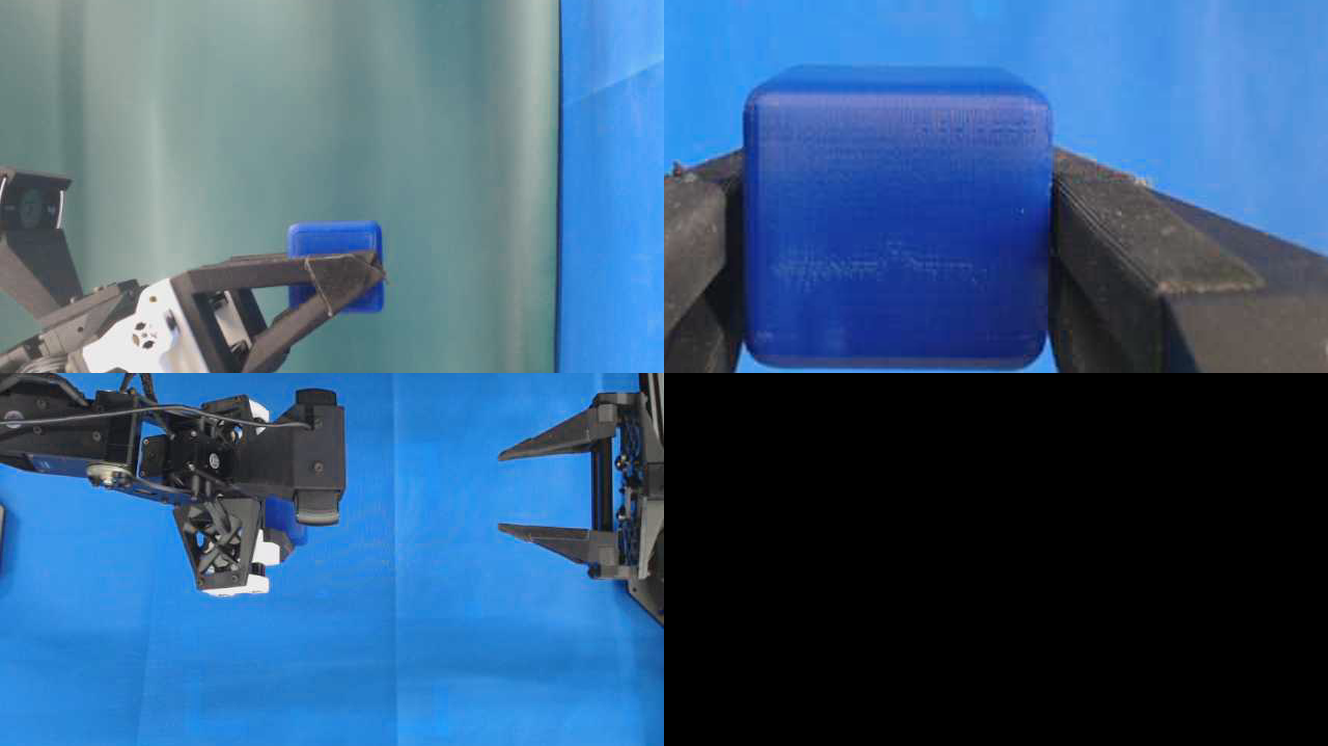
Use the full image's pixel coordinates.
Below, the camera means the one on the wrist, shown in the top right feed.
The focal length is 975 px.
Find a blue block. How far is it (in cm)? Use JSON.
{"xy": [897, 214], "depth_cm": 13.1}
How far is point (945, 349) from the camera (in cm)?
13.3
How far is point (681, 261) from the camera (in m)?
0.12
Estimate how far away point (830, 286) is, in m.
0.13
